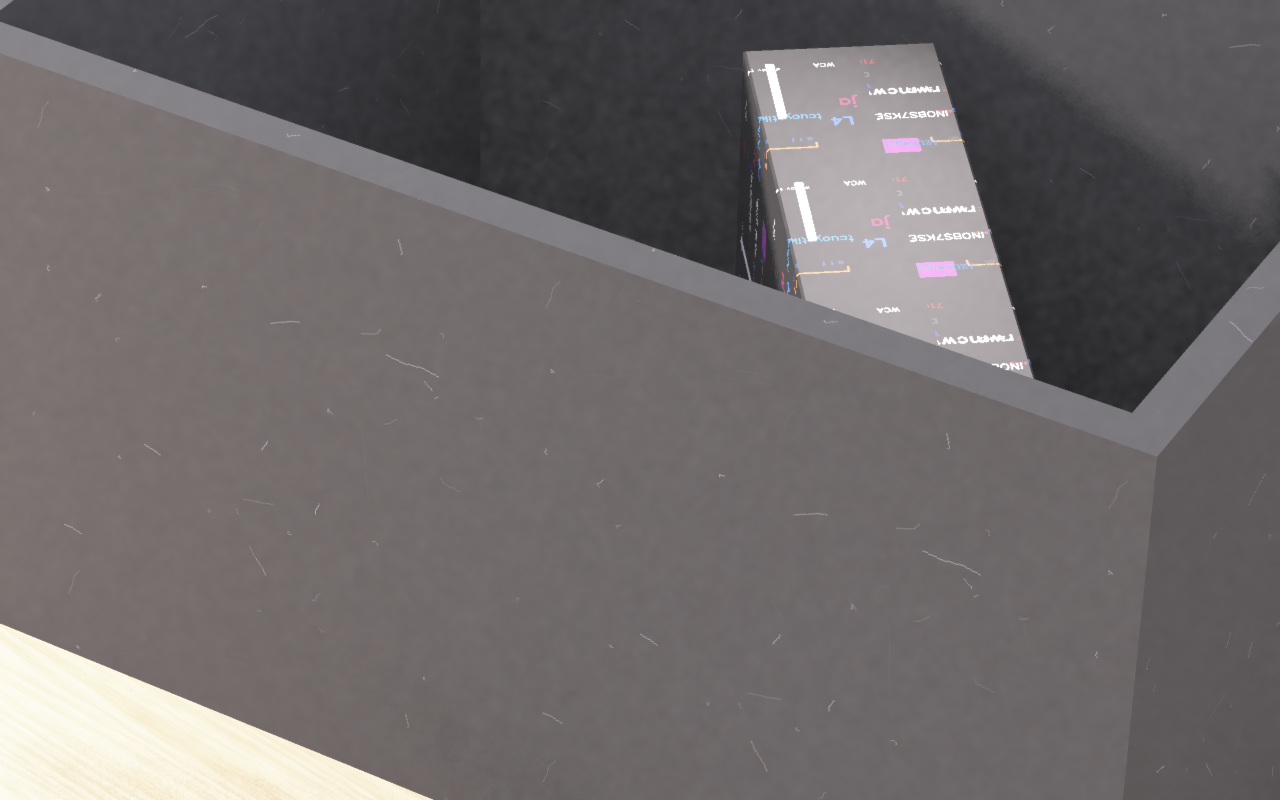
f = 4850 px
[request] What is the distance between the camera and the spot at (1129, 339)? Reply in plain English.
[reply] 1.62 m, roughly.
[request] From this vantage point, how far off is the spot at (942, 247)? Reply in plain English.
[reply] Looks like 1.45 m.
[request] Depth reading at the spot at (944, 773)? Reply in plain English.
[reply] Roughly 1.36 m from the viewpoint.
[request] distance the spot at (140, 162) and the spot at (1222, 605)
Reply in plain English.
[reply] ~0.34 m
